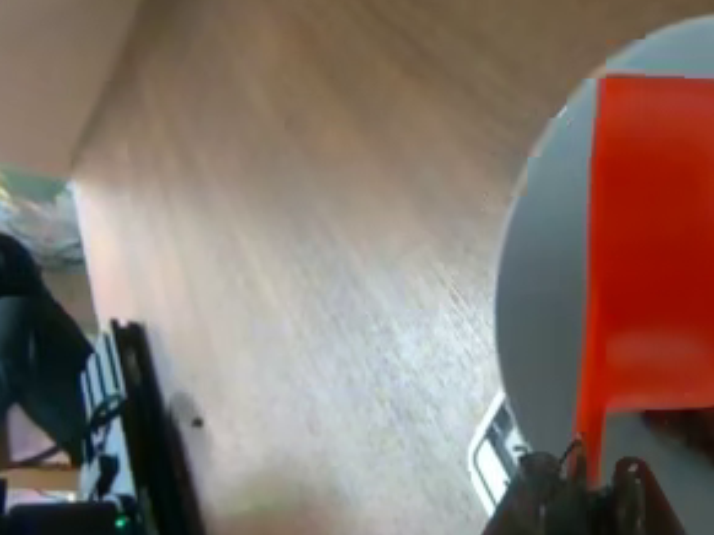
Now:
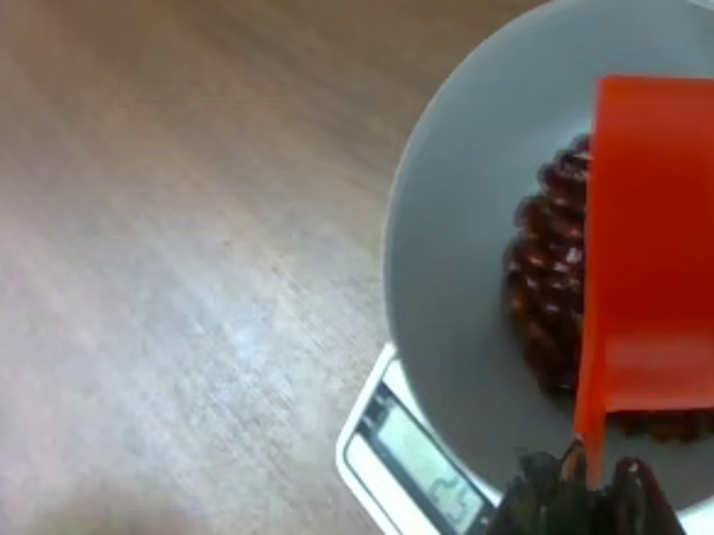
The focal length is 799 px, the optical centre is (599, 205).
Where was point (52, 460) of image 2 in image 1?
[252, 431]
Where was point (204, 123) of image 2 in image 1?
[397, 144]
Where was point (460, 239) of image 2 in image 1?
[572, 255]
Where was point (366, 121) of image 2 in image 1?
[528, 147]
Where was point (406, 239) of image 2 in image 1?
[519, 250]
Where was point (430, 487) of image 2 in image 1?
hidden
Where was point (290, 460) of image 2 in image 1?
[433, 456]
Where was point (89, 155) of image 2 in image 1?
[308, 168]
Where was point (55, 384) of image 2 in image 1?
[261, 365]
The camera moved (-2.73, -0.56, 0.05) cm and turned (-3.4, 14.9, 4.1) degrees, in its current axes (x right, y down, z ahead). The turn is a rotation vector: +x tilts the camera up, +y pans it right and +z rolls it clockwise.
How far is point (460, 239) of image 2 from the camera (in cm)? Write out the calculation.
Same point in image 1: (572, 255)
Lens distortion: small
With the camera's turn undone = (572, 255) rotated by (3.4, -14.9, -4.1) degrees = (360, 218)
Shift in x = 360 - 460 = -100 px
Pixels from centre = 360 - 599 = -239 px
Depth = (focal length * move right - pixels from centre * move ahead) / shift = (799 * (-2.73) - (-239) * 0.05) / (-100) = (-2181.27 - (-11.95)) / (-100) = -2169.32 / (-100) = 21.7 cm
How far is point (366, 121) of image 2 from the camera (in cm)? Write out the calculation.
Same point in image 1: (528, 147)
Lens distortion: small
With the camera's turn undone = (528, 147) rotated by (3.4, -14.9, -4.1) degrees = (301, 107)
Shift in x = 301 - 366 = -65 px
Pixels from centre = 301 - 599 = -298 px
Depth = (focal length * move right - pixels from centre * move ahead) / shift = (799 * (-2.73) - (-298) * 0.05) / (-65) = (-2181.27 - (-14.9)) / (-65) = -2166.37 / (-65) = 33.3 cm
